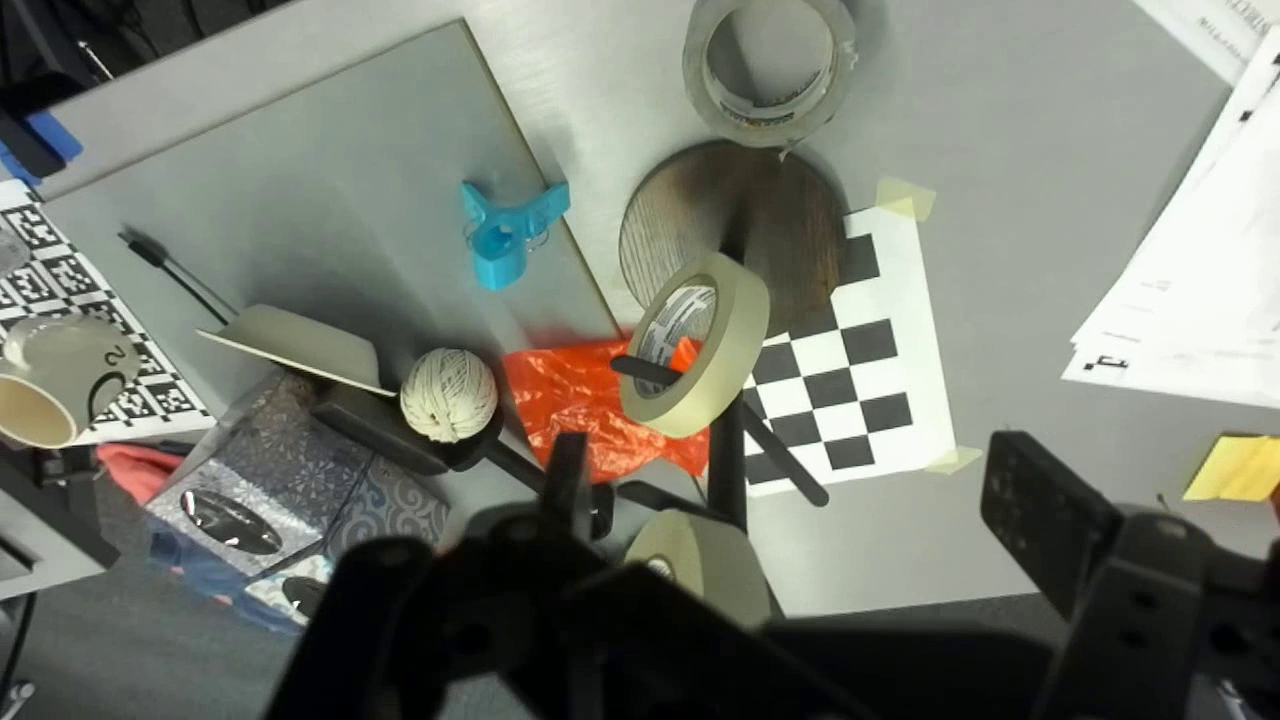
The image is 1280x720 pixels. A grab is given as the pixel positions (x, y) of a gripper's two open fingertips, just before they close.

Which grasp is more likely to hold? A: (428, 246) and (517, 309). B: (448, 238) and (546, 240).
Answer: B

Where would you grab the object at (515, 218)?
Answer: [[450, 219], [539, 288]]

